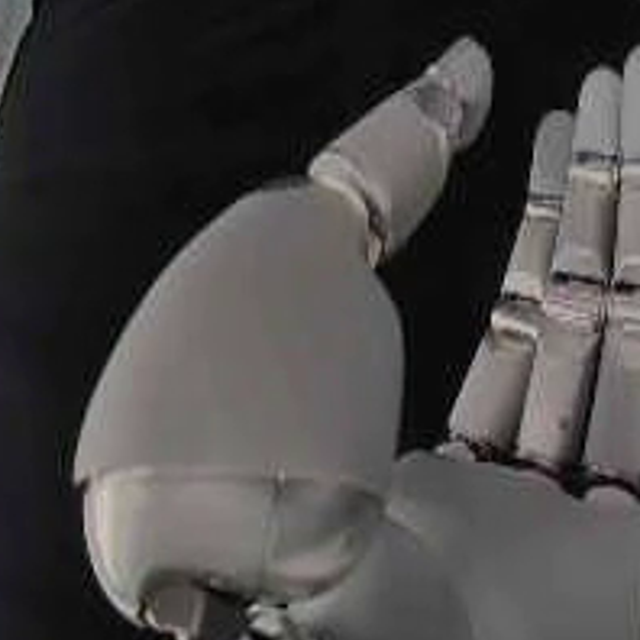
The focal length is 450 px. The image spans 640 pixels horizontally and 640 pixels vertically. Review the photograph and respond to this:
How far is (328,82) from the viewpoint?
2.500ft

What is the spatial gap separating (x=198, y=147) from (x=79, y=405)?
18.54 inches

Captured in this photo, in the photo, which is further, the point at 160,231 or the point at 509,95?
the point at 160,231

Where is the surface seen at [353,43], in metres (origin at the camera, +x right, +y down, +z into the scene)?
(0.052, -0.412, 0.759)

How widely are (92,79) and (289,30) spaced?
24.82 inches

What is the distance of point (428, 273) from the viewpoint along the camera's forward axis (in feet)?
2.024

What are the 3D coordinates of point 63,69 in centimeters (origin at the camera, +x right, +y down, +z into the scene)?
(-82.3, -55.8, 117.4)

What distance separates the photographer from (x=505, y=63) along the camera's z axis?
0.632 m

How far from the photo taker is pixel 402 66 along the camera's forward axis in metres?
0.709

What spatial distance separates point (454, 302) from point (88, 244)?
774 millimetres

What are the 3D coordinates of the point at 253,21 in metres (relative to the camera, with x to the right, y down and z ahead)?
(-0.166, -0.512, 0.880)

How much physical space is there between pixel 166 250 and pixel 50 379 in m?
0.363

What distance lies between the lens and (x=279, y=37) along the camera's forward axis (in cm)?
83.7

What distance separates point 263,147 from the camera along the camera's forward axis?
78.4 cm

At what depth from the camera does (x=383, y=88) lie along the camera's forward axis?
2.316 feet

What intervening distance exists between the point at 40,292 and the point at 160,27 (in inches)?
23.47

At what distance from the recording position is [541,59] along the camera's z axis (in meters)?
0.611

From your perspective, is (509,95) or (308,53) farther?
(308,53)

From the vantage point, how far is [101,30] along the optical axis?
44.73 inches

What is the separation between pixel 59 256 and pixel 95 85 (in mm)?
397
